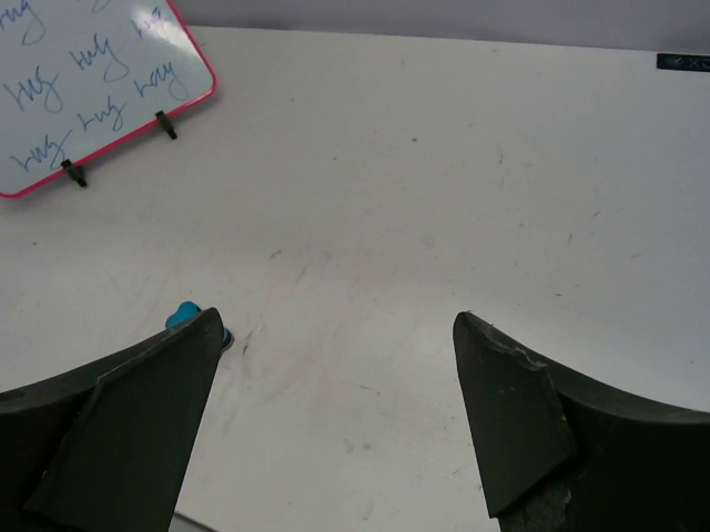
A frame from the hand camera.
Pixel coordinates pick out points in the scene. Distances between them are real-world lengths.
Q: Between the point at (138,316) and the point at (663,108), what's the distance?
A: The 3D distance between the point at (138,316) and the point at (663,108) comes to 67.7 cm.
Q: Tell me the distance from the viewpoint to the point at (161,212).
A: Along the camera's viewing axis, the point at (161,212) is 57.6 cm out.
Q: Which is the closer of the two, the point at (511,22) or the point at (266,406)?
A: Comparing the point at (511,22) with the point at (266,406), the nearer to the camera is the point at (266,406).
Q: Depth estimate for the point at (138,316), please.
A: The depth of the point at (138,316) is 50.0 cm.
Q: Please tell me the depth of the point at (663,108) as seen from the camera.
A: The range from the camera to the point at (663,108) is 52.4 cm.
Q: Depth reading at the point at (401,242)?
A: In this image, the depth of the point at (401,242) is roughly 49.0 cm.
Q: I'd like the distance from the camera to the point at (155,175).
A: Judging by eye, the point at (155,175) is 61.4 cm from the camera.
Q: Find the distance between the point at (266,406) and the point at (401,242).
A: Between the point at (266,406) and the point at (401,242), the distance is 22.5 cm.
